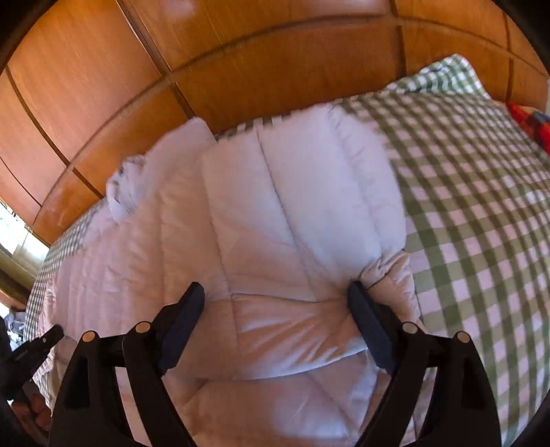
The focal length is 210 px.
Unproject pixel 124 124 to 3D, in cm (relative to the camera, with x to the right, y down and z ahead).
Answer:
(-25.9, -18.3, 26.9)

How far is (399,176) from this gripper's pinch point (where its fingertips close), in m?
0.16

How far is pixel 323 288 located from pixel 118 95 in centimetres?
39.1

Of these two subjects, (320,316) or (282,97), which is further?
(282,97)

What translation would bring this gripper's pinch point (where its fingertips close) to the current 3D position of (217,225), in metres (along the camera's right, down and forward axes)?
(-0.036, -0.039, 0.001)

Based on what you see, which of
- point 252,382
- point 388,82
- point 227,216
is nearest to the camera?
point 252,382

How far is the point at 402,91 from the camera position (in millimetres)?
238

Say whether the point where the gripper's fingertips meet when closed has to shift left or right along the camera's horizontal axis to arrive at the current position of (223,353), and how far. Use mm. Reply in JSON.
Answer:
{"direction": "left", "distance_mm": 27}

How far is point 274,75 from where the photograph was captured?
0.24 metres

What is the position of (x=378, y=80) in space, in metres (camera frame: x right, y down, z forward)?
(0.158, -0.221, 0.230)

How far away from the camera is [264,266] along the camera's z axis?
4.55 inches

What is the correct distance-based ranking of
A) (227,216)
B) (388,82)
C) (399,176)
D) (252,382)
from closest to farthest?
(252,382) → (227,216) → (399,176) → (388,82)

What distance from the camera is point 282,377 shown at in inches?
3.56

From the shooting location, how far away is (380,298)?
0.09m

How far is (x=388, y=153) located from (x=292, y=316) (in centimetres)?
19.7

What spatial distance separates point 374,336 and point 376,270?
0.04 meters

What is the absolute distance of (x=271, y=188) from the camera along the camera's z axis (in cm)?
12.1

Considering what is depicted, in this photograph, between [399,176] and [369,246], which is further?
[399,176]

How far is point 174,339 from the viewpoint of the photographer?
0.237 feet

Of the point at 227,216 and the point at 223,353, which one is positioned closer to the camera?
the point at 223,353

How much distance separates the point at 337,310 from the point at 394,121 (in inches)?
10.00

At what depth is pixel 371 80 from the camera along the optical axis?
9.12 inches

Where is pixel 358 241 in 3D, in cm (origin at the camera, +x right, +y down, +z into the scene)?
(4.4, 0.7, 10.3)

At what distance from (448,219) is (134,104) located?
433 millimetres

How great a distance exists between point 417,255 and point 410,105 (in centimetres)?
24.7

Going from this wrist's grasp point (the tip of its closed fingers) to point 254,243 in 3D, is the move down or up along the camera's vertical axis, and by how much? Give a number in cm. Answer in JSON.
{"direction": "up", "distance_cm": 2.8}

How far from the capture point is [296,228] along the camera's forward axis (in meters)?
0.12
